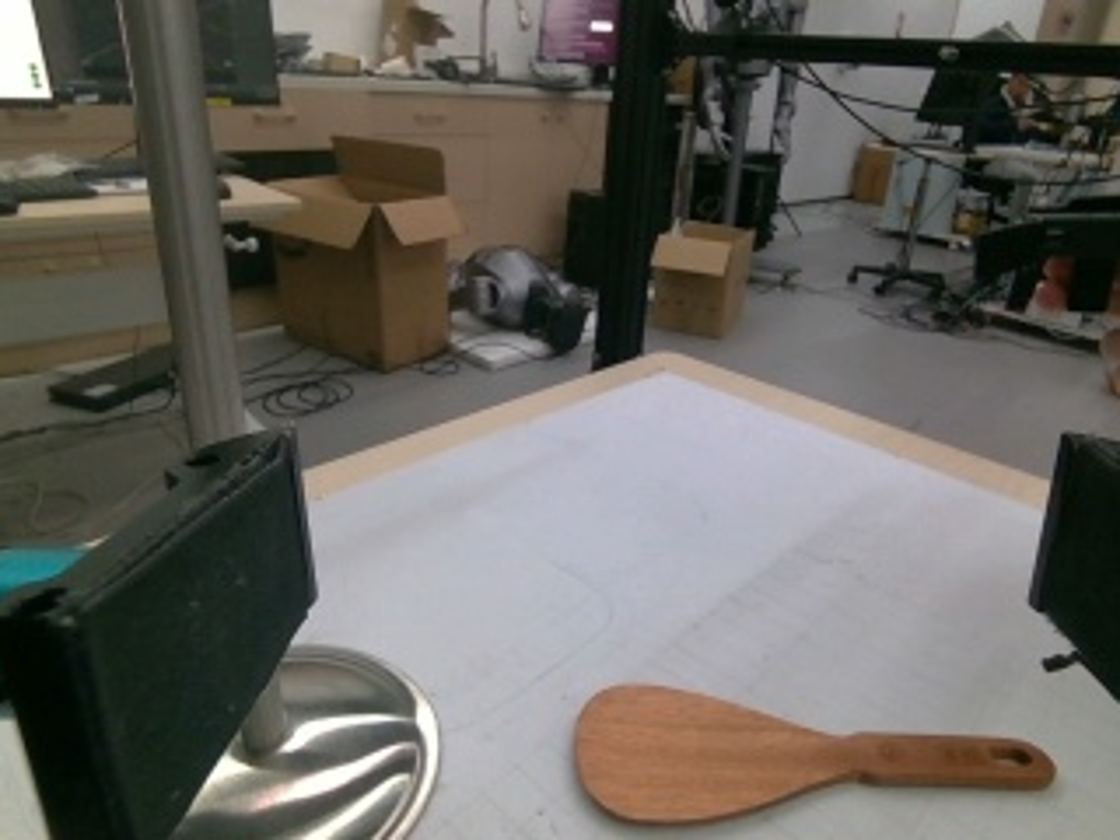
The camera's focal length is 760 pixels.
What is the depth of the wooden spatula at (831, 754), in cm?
36.0
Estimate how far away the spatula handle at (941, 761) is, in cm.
35.9
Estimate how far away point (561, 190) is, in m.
3.418
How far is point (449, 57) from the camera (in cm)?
299.1
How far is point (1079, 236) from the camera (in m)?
0.343
